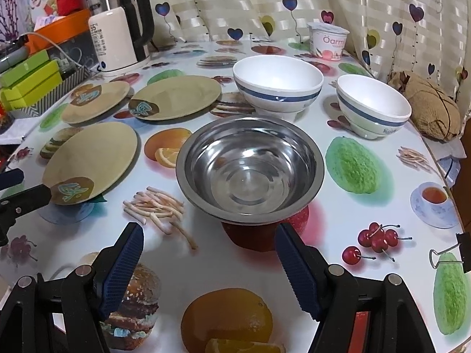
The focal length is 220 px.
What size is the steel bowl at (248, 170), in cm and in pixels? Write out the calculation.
Real size ≈ 12.7 cm
Opposite edges: (175, 170), (324, 170)
Size in pixels = 324 − 175 = 149 px
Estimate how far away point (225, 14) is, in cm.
53.7
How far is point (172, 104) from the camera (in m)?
0.33
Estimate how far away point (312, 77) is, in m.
0.24
